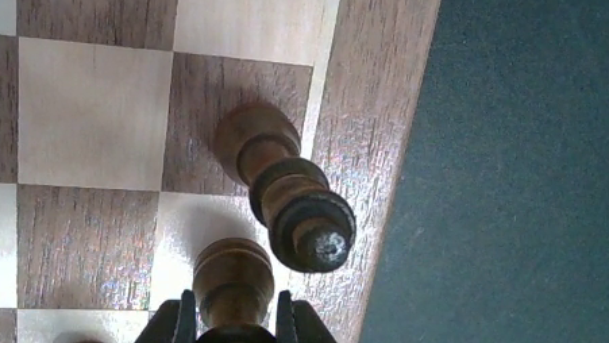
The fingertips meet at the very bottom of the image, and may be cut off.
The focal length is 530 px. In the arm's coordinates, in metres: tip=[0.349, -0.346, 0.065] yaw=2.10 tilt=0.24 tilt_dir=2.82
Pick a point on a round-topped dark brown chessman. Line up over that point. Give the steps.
Round-topped dark brown chessman: pixel (309, 222)
Where the gripper would land: (239, 326)
Gap right in the picture ≈ 0.006 m
Gap up in the picture ≈ 0.029 m
Picture right, in the arm's axes = (cos(yaw), sin(yaw)) = (cos(2.10), sin(2.10)) = (-0.505, 0.863)
Picture up, in the arm's axes = (-sin(yaw), cos(yaw)) = (-0.863, -0.505)
Move = gap right * picture right + gap up * picture up = 0.006 * (-0.505, 0.863) + 0.029 * (-0.863, -0.505) = (-0.028, -0.009) m
New position = tip + move = (0.349, -0.346) + (-0.028, -0.009) = (0.321, -0.355) m
Length of the move = sqrt((-0.028)^2 + (-0.009)^2) = 0.029 m
Lined up to begin with (within 0.02 m)? 0.029 >= 0.02, so no
